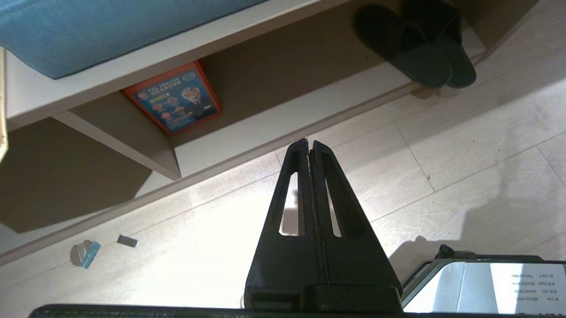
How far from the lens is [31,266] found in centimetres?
65.4

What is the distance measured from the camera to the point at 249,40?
702mm

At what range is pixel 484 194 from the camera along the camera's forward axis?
0.675 m

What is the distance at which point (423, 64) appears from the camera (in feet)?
2.147

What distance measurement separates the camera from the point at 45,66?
0.277 meters

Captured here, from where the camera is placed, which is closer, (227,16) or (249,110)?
(227,16)

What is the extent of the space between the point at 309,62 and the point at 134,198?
50.1 cm

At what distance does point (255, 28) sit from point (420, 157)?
546 mm

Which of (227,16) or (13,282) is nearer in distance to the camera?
(227,16)

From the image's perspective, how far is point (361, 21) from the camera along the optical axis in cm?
70.5

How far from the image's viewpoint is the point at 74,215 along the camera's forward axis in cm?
61.0

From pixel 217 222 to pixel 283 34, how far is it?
0.483 meters

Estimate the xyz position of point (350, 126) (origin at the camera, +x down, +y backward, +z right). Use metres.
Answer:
(-0.091, -0.725, 0.168)

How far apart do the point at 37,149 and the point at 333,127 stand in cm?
68.7

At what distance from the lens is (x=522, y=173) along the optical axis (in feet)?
2.249

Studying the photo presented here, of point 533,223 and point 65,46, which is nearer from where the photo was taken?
point 65,46

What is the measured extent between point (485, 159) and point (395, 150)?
0.216 m

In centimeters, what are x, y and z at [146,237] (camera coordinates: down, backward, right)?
(17.4, -66.5, -31.8)

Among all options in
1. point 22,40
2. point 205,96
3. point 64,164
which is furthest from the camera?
point 64,164

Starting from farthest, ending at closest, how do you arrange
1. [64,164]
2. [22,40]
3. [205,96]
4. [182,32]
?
1. [64,164]
2. [205,96]
3. [182,32]
4. [22,40]

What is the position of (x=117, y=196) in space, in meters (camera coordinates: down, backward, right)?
(0.072, -0.618, -0.358)

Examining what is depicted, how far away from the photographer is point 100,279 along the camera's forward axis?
0.643 meters

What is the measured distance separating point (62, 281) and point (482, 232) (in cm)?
95.7
